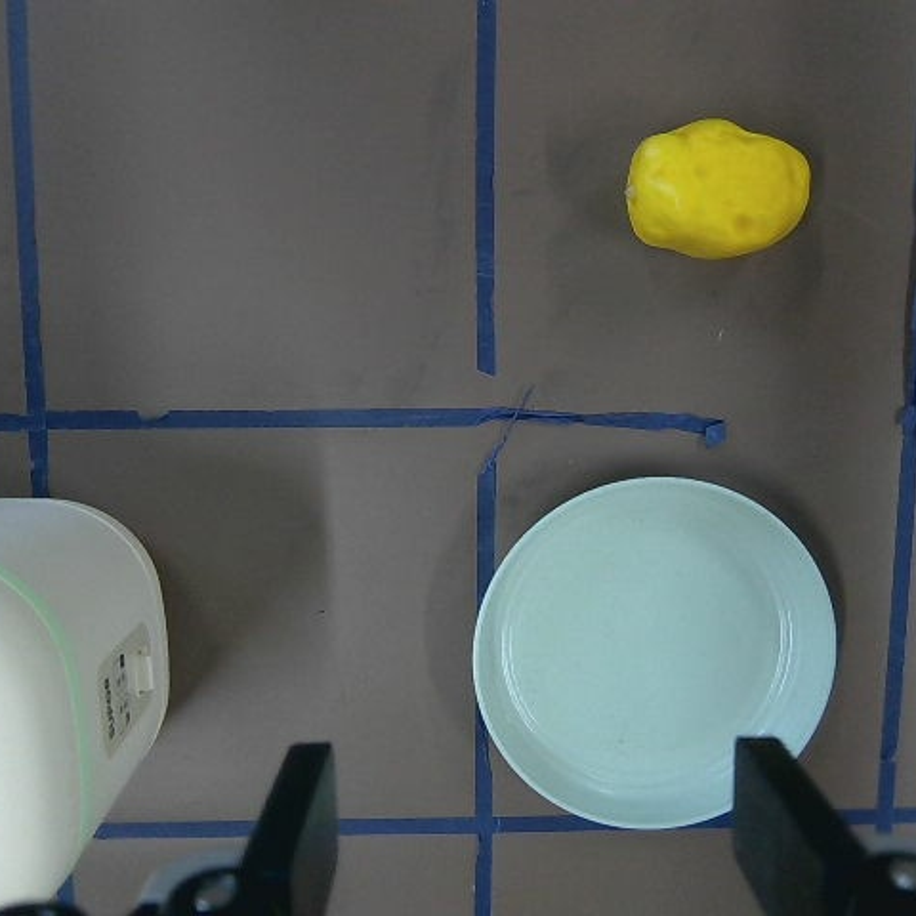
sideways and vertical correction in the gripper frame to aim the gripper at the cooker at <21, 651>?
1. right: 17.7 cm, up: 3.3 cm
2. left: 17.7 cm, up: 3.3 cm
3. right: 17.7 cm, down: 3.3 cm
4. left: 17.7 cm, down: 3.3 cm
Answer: 4
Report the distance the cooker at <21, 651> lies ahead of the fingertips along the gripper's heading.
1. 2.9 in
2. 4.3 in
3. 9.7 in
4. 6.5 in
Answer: 4
